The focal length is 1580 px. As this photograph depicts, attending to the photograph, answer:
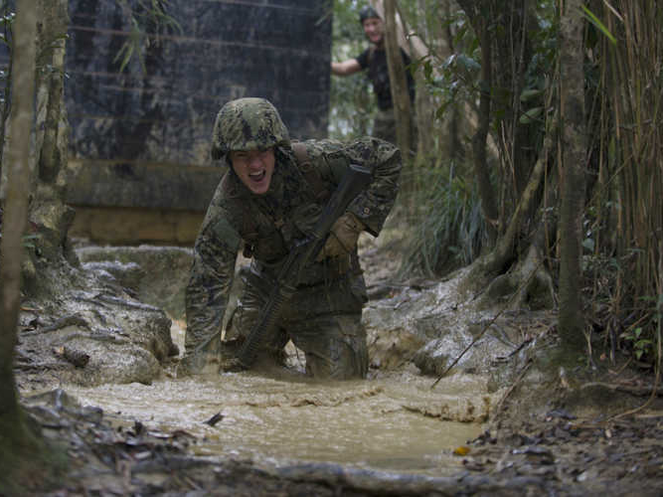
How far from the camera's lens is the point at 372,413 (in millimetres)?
6312

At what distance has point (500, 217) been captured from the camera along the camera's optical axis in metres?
9.95

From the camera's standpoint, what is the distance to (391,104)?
1944cm

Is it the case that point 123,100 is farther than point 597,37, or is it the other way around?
point 123,100

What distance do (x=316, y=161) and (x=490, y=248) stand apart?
231 cm

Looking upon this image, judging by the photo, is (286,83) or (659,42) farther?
(286,83)

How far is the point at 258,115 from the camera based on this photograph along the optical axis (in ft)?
24.8

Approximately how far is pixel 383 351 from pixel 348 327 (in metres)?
1.11

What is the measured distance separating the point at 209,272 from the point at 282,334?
146cm

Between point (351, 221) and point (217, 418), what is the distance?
313cm

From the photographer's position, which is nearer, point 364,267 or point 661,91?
point 661,91

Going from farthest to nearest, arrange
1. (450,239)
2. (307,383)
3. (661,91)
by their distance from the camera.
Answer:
(450,239) > (307,383) > (661,91)

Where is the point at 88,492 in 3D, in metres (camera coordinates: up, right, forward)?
(-0.55, -0.55, 3.59)

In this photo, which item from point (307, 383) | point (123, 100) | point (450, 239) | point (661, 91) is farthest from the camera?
point (123, 100)

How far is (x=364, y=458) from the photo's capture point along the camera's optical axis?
4843 millimetres

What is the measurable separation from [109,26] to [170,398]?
10293 millimetres

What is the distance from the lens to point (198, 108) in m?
16.6

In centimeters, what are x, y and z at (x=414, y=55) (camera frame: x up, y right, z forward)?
(184, 79, 1502)

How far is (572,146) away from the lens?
5.83 m

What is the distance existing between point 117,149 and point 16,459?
1303 centimetres

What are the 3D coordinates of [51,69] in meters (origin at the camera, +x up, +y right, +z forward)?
(0.94, -1.46, 8.26)

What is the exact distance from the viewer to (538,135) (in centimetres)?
956

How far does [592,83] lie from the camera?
820 centimetres
